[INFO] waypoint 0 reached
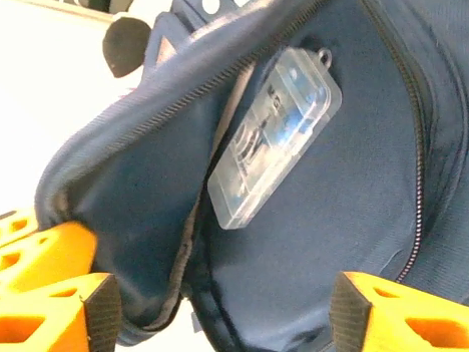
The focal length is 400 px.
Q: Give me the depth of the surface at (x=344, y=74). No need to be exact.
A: about 0.19 m
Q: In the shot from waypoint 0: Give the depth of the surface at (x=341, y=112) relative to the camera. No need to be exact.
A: about 0.19 m
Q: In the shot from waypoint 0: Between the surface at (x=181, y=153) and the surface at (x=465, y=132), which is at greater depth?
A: the surface at (x=181, y=153)
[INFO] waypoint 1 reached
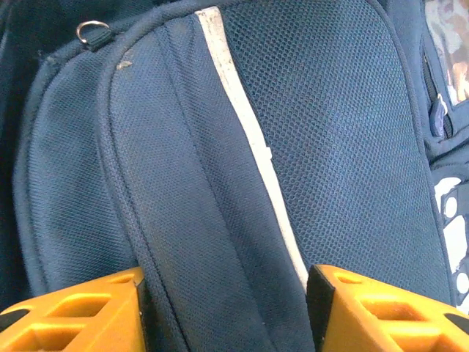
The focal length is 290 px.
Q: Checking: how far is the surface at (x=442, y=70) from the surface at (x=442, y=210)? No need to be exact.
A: about 0.09 m
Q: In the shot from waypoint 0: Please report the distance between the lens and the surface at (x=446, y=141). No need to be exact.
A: about 0.15 m
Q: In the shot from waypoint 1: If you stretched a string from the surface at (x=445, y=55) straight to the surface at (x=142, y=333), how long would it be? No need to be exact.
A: about 0.23 m
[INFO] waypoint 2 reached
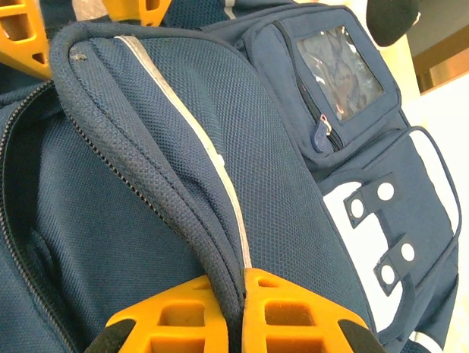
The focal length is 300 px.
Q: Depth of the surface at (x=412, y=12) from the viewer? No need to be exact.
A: about 0.40 m
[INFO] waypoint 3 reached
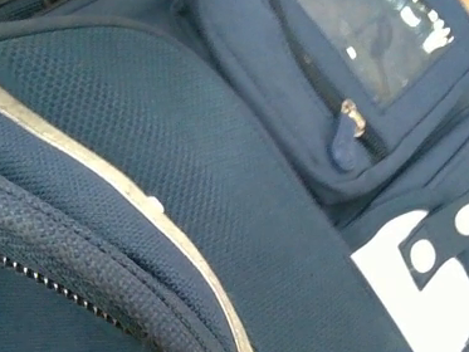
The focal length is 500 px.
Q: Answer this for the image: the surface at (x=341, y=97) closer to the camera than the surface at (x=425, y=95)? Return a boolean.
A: true
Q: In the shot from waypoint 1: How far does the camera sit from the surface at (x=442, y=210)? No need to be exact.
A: about 0.19 m
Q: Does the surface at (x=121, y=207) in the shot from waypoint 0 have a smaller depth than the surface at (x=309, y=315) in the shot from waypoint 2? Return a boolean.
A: false
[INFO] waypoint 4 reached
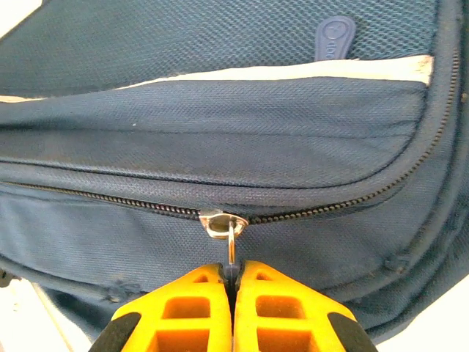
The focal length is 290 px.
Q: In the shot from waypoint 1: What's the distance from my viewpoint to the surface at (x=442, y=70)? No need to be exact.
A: about 0.18 m
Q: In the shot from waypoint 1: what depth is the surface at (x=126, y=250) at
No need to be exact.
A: about 0.09 m
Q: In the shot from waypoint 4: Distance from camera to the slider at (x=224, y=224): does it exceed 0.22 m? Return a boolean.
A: false
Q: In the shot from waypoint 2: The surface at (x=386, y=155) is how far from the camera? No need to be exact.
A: about 0.26 m
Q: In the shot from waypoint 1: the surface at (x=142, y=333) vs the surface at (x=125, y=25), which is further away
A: the surface at (x=125, y=25)
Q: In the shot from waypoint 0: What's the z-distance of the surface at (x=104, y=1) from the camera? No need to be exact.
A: about 2.71 m
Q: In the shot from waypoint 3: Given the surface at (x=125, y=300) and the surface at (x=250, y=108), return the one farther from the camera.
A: the surface at (x=250, y=108)
